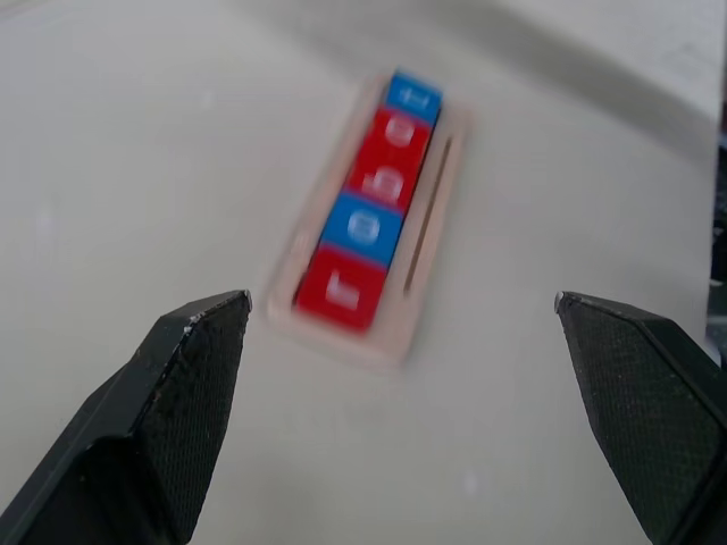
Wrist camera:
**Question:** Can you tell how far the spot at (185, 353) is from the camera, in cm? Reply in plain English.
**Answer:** The camera sees the spot at (185, 353) at a depth of 6.8 cm.

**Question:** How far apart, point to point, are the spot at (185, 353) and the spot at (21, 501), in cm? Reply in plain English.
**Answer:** Between the spot at (185, 353) and the spot at (21, 501), the distance is 2.5 cm.

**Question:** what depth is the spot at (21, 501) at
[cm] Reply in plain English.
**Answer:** The distance between the lens and the spot at (21, 501) is 5.1 cm.

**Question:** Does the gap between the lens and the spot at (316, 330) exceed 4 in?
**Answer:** Yes

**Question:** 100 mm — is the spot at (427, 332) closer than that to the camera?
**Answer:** No

